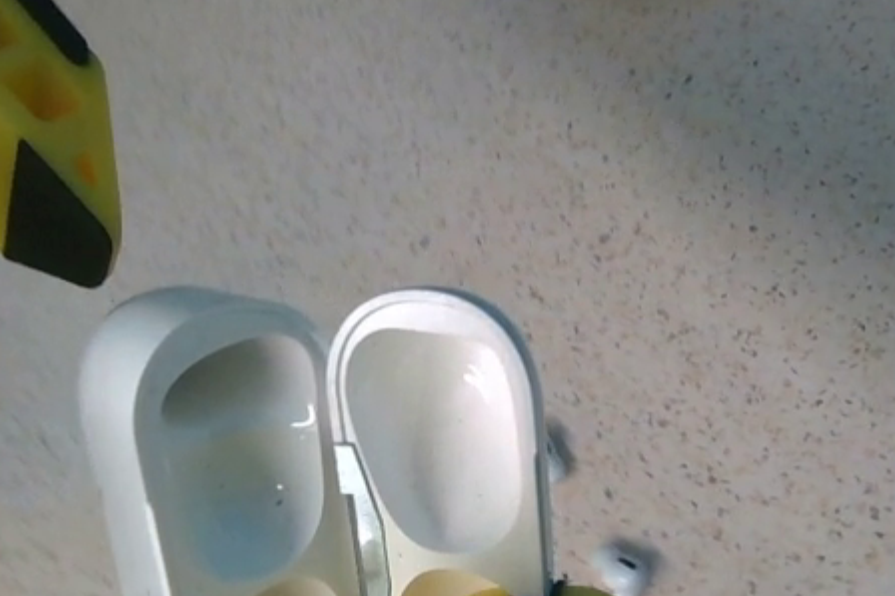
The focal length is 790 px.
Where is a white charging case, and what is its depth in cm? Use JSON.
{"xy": [310, 495], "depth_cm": 8.9}
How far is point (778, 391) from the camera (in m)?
0.305
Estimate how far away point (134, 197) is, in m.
0.426
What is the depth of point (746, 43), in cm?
35.2
